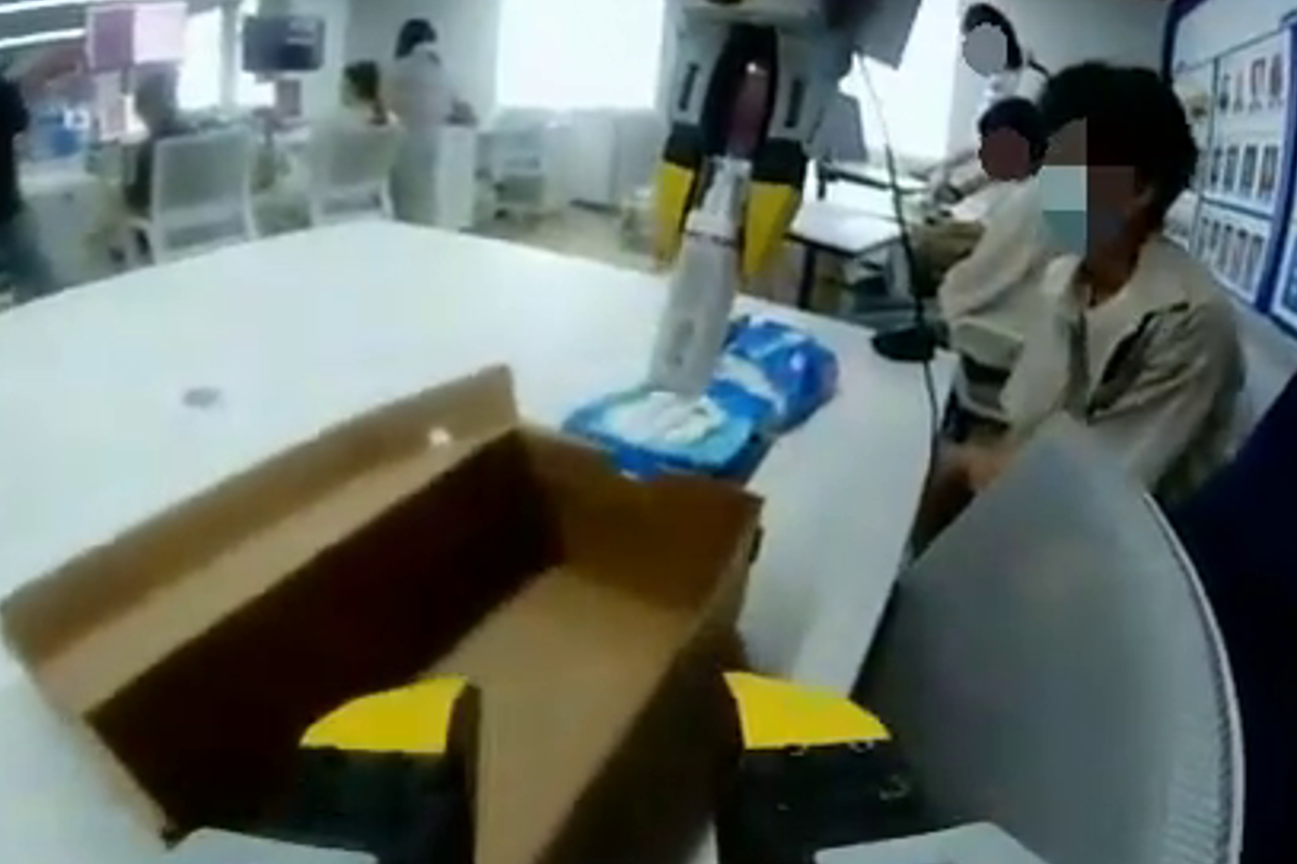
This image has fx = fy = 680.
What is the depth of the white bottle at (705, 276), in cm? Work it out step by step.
Real span ~ 12.1 cm
Endpoints: (676, 394), (735, 159)
Apparent span = sqrt((735 - 676)**2 + (394 - 159)**2) = 242 px
Depth = focal length * real span / apparent span = 680 * 12.1 / 242 = 34.0 cm
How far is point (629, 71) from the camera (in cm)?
493.4
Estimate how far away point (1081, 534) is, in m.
0.261
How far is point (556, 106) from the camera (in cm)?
524.6
